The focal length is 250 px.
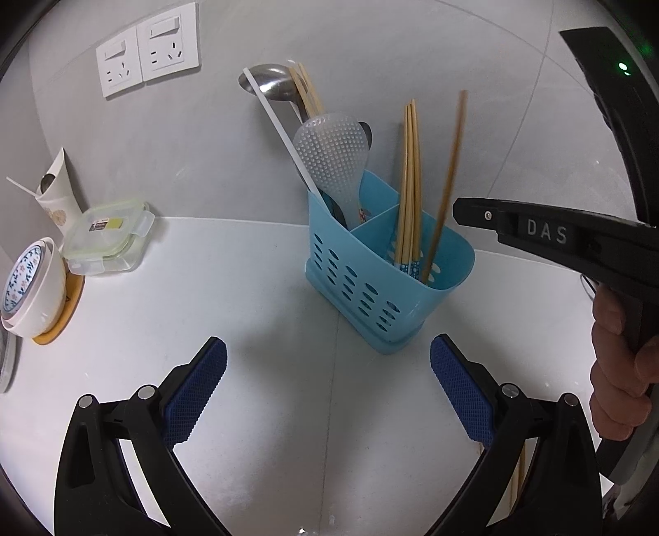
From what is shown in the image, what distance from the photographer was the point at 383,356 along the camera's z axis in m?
0.27

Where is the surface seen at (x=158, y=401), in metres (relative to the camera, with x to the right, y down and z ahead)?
(-0.055, 0.043, 0.062)

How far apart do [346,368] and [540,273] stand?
17.09 inches

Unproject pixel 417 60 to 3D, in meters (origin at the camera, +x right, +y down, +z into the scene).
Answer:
(0.093, -0.215, 0.181)

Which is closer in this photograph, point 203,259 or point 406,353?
point 406,353

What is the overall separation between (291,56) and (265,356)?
0.32 metres

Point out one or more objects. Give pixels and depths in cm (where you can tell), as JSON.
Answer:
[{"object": "white rice paddle", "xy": [330, 157], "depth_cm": 20.5}, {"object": "paper cup", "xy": [56, 190]}, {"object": "ladle", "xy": [270, 83], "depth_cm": 16.8}, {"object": "blue plastic utensil caddy", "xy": [363, 285], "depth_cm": 23.0}, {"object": "lidded glass container", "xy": [107, 237]}]

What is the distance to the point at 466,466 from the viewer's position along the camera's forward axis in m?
0.19

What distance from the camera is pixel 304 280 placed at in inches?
12.84

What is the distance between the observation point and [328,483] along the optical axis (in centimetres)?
18.3

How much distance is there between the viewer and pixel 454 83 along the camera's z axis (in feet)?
0.63

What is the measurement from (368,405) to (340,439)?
47mm

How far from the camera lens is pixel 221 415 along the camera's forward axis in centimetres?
21.5

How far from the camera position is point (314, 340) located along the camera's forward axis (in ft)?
0.92

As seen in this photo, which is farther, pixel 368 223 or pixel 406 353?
pixel 406 353

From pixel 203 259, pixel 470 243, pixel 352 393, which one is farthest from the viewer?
pixel 470 243

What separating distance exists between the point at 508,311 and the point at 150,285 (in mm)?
537

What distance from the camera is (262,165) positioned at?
11.97 inches
